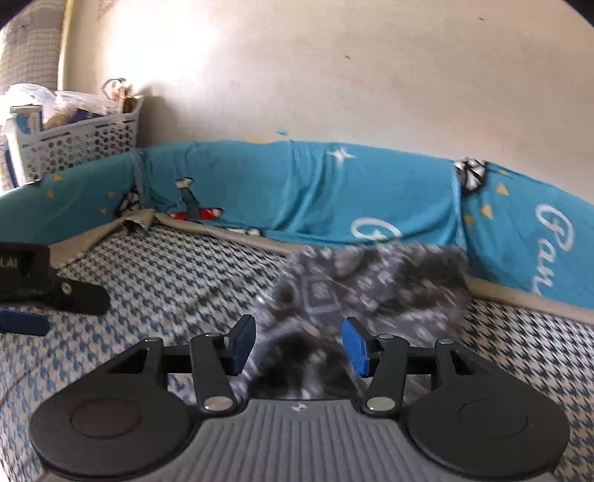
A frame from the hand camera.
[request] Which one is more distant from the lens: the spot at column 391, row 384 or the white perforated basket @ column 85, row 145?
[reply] The white perforated basket @ column 85, row 145
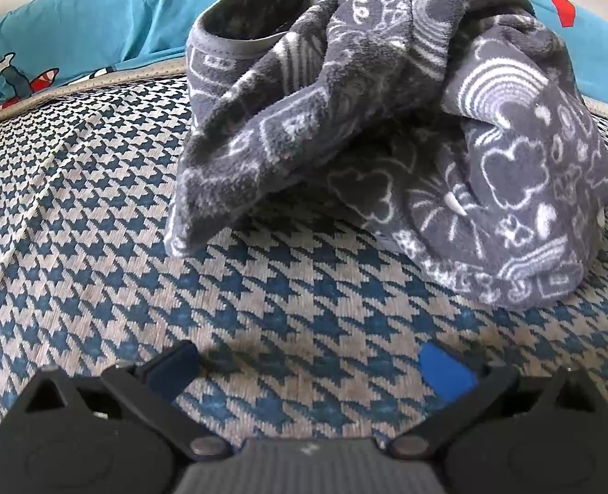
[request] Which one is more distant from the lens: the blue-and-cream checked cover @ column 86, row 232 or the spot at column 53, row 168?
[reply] The spot at column 53, row 168
